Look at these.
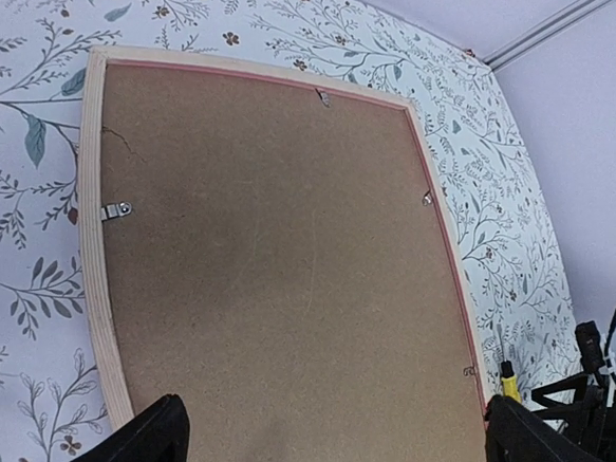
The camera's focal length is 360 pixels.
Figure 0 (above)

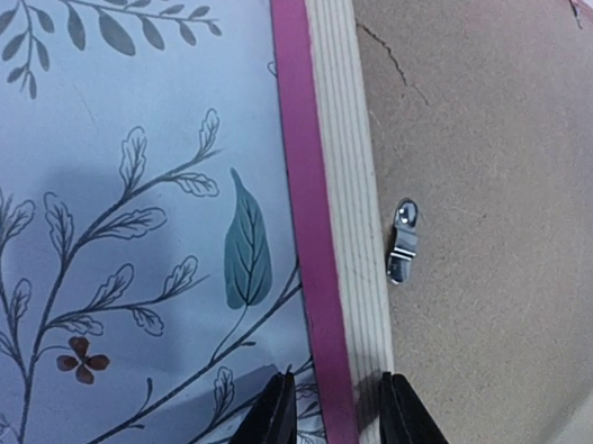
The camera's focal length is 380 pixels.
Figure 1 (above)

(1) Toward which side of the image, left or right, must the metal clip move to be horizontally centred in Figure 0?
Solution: right
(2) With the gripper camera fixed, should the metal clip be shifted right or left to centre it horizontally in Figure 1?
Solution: left
